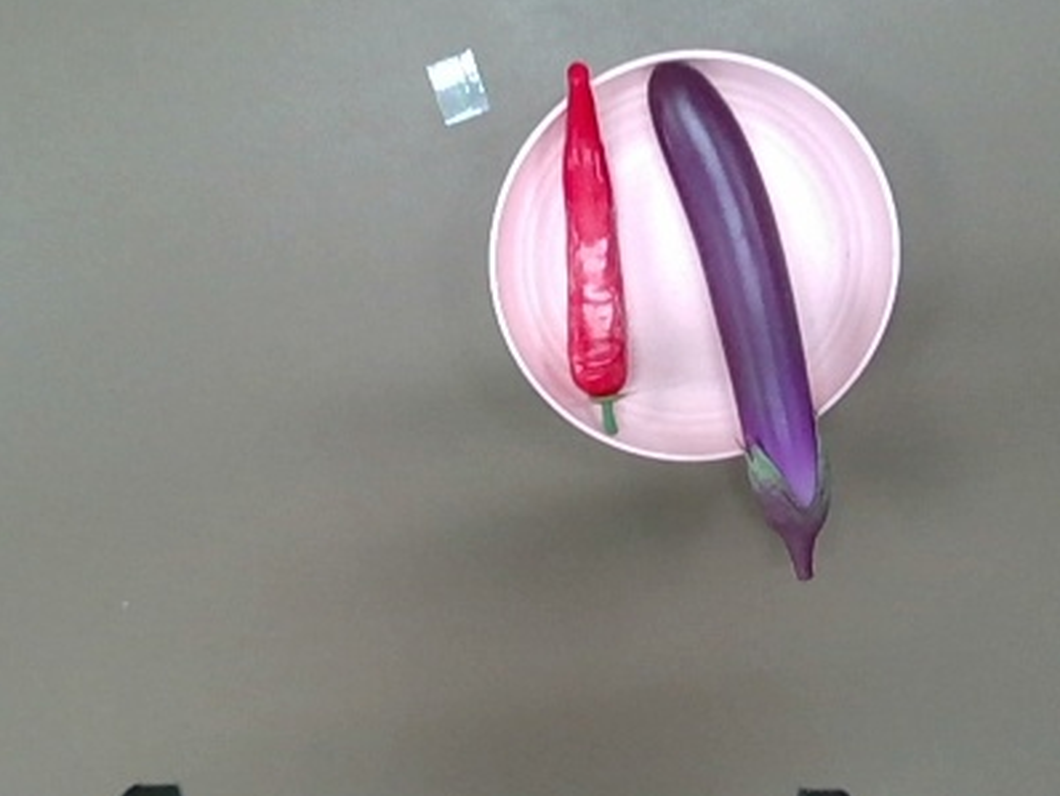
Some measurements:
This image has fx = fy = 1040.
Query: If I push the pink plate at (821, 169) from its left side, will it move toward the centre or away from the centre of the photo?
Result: Away from the centre
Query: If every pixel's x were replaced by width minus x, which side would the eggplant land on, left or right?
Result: Left
